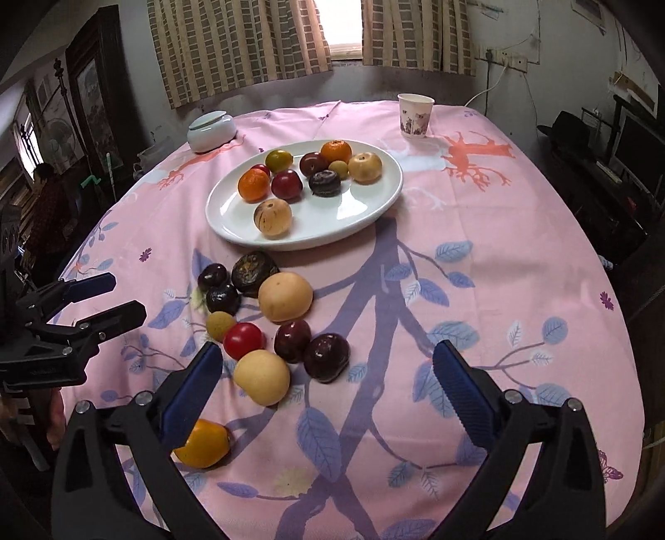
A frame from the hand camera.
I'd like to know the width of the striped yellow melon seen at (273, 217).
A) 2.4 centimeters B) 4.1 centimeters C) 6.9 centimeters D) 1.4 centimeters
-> B)
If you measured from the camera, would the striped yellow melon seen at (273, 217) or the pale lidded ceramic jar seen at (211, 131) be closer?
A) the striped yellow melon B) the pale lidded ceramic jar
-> A)
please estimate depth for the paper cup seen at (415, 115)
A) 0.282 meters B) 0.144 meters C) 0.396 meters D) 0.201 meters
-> C)
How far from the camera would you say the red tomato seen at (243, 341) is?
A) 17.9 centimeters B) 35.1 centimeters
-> A)
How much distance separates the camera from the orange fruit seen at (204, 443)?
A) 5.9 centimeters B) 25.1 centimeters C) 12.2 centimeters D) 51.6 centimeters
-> C)
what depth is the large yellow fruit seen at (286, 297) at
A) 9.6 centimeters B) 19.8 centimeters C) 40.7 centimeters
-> B)
